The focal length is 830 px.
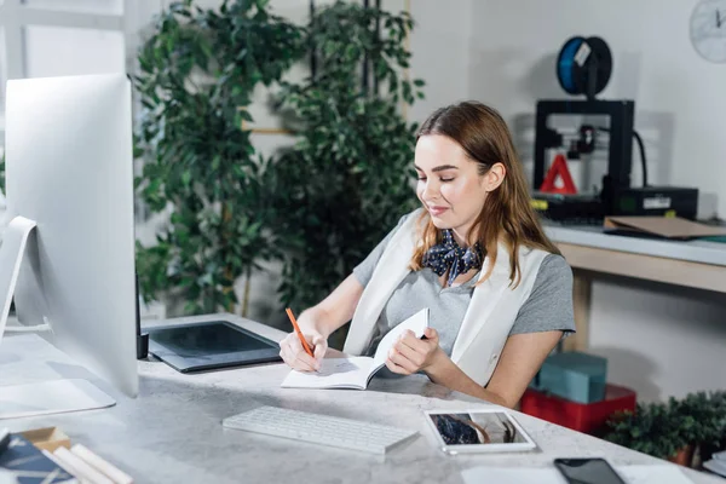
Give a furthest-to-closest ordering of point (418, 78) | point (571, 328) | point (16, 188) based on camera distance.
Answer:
point (418, 78) → point (571, 328) → point (16, 188)

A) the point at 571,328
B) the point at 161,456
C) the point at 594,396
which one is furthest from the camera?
the point at 594,396

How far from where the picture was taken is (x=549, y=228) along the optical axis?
280 cm

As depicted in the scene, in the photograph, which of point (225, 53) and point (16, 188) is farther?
point (225, 53)

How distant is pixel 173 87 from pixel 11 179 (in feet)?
4.96

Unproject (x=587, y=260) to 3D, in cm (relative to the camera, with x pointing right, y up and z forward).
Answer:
(73, -6, 271)

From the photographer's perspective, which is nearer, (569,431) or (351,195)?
(569,431)

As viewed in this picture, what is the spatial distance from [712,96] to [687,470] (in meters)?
2.15

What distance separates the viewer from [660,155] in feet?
10.0

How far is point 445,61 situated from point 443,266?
2.21 m

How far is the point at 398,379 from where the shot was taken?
1.46 m

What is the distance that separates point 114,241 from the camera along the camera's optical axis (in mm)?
1058

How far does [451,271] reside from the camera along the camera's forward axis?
5.91ft

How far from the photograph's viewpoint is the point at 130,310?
1.06m

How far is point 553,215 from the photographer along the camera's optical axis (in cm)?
288

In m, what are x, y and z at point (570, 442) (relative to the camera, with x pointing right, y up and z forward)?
(0.29, -0.28, 1.15)

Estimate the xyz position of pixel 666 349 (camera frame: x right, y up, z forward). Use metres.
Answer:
(1.13, -0.40, 3.08)

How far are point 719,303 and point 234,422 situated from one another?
7.28ft

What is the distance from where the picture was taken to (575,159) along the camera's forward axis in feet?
10.1

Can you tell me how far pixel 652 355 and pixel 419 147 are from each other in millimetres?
1803

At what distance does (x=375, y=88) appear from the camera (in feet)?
11.5

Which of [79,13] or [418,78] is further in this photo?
[418,78]

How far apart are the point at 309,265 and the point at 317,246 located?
0.27ft
